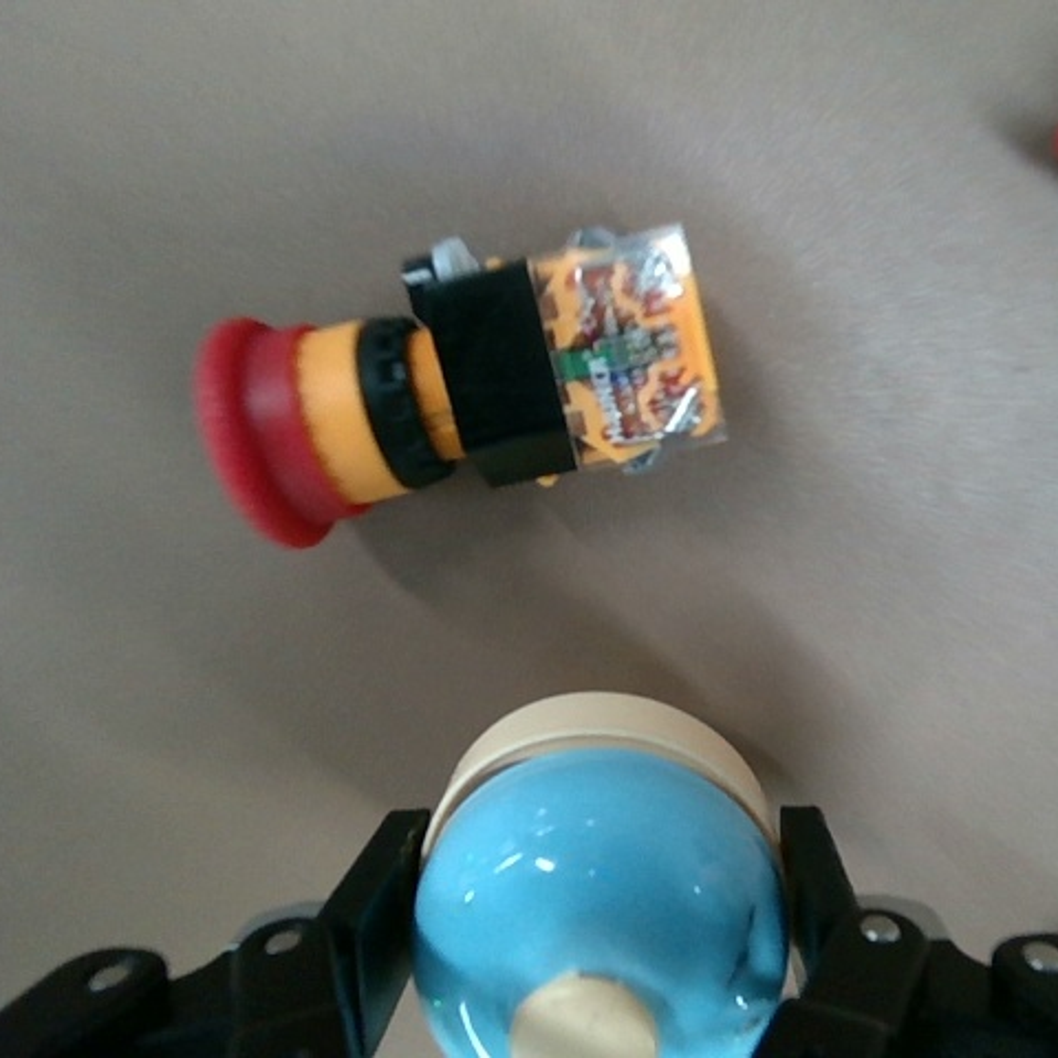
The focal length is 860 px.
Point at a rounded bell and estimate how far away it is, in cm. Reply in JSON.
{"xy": [600, 902], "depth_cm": 11.3}
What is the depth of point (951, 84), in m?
0.139
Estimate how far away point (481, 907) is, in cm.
11.6
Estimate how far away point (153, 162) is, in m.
0.149
